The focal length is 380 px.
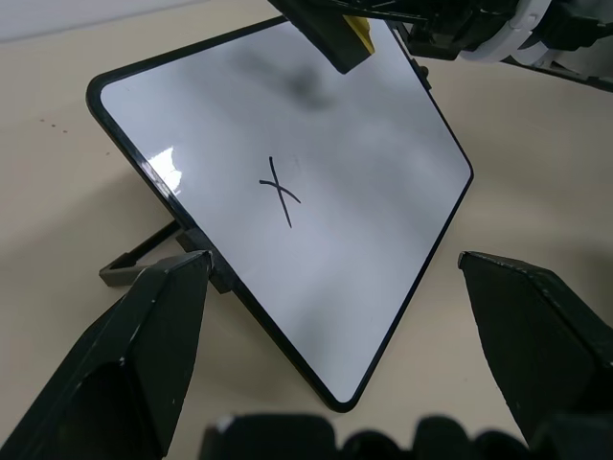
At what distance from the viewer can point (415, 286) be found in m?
0.263

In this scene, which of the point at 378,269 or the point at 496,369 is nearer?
the point at 496,369

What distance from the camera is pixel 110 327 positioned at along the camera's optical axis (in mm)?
64

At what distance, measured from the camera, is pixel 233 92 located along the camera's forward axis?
20.3 cm

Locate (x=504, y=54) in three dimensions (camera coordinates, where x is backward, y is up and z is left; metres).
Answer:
(-0.183, 0.085, -0.095)

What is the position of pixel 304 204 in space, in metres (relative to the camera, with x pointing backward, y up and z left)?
(-0.214, 0.014, 0.002)

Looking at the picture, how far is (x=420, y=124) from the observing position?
0.328 meters

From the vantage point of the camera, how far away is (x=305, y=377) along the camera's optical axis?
187 mm

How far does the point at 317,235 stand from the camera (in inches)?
8.45

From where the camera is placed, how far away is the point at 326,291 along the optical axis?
0.683 ft

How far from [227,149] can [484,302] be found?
0.140m

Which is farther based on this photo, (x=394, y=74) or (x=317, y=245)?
(x=394, y=74)

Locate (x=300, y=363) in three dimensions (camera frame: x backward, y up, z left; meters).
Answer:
(-0.185, -0.064, 0.003)

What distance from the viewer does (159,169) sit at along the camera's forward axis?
16.6 centimetres

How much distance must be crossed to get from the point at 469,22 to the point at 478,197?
0.216m

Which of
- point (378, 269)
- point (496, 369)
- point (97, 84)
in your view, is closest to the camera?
point (496, 369)

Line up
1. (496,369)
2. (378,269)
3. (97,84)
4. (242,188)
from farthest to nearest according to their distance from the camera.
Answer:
1. (378,269)
2. (242,188)
3. (97,84)
4. (496,369)

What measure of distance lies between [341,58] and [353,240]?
4.01 inches

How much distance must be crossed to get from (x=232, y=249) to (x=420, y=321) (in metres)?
0.140

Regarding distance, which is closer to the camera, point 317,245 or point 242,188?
point 242,188

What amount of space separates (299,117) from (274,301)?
0.113 metres

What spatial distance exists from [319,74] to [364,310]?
0.156 m

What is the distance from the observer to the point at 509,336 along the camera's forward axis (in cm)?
8.2
